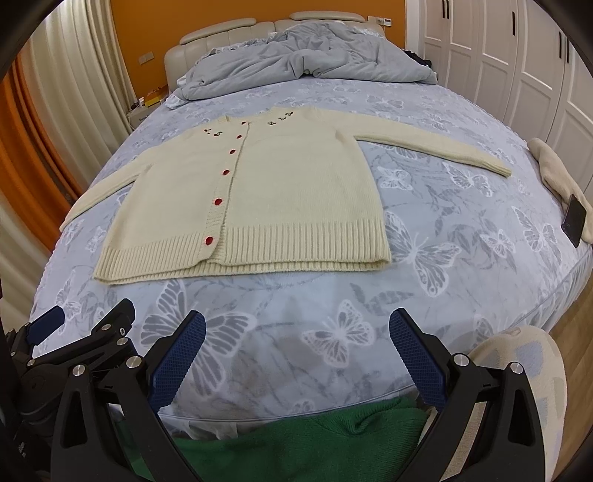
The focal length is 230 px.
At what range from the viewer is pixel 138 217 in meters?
0.350

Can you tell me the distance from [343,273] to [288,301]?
70mm

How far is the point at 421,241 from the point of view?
0.274m

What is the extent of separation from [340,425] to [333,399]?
0.029 meters

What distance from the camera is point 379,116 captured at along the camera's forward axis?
53.2cm

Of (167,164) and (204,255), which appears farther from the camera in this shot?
(167,164)

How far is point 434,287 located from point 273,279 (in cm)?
19.2

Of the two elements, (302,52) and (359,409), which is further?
(302,52)

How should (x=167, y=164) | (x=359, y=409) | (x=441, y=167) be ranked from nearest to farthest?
(x=359, y=409) < (x=441, y=167) < (x=167, y=164)

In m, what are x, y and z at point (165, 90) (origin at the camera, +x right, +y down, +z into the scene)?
(-1.150, -1.383, 1.388)

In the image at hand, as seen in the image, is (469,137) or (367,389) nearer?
(367,389)

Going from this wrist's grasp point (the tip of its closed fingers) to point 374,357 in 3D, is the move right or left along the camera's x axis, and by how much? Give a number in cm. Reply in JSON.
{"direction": "right", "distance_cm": 7.5}

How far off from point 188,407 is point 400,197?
401 millimetres

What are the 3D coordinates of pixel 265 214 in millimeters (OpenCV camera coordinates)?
(-44, -48, 316)

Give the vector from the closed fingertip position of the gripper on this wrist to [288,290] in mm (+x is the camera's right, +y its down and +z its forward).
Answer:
(-12, 10, 125)

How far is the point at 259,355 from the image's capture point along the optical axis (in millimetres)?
213

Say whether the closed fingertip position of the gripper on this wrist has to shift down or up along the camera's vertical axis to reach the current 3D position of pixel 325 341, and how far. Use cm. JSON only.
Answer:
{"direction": "down", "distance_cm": 5.6}

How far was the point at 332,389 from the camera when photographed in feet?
0.623

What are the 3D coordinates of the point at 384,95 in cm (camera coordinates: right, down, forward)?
(32.9, -58.2, 68.1)

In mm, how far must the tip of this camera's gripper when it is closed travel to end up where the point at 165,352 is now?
78

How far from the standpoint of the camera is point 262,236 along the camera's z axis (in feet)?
0.959

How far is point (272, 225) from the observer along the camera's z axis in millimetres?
301

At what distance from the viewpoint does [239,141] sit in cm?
48.4

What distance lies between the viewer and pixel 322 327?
226 mm

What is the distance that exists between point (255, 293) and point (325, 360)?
4.27 inches

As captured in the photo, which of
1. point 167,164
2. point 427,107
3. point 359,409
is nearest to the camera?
point 359,409

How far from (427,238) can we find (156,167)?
582mm
